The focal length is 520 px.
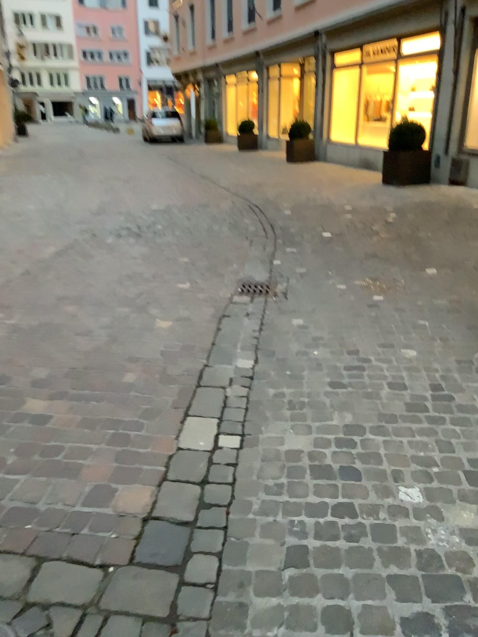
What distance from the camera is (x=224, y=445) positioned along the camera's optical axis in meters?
2.19

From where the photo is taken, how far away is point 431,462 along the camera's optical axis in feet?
6.64

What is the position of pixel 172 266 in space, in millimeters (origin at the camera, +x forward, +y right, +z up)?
(4598, -580, 397)

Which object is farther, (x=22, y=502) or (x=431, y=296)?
(x=431, y=296)

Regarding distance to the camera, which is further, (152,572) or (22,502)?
(22,502)

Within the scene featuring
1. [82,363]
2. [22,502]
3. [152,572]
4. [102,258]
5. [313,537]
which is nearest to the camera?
[152,572]

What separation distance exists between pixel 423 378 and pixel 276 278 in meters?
1.86

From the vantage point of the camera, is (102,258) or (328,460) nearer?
(328,460)

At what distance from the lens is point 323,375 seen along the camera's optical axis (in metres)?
2.77

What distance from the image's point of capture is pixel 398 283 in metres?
4.21

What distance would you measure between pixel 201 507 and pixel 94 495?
383 millimetres

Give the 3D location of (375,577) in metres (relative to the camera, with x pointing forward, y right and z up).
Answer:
(1.49, 0.39, -0.75)

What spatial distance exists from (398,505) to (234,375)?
119cm

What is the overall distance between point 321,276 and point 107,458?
2.76 meters

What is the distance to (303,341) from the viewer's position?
10.5 feet

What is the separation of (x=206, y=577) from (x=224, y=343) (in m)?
1.74

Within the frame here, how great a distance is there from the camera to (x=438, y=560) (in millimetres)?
1563

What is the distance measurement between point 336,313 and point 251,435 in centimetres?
159

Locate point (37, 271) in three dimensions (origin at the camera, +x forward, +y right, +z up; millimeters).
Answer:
(4375, -1673, 336)

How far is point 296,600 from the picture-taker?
147 cm

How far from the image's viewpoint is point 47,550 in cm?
163

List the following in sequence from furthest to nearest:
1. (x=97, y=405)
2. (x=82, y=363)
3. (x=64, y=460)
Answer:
(x=82, y=363), (x=97, y=405), (x=64, y=460)

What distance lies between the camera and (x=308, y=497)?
1.86m
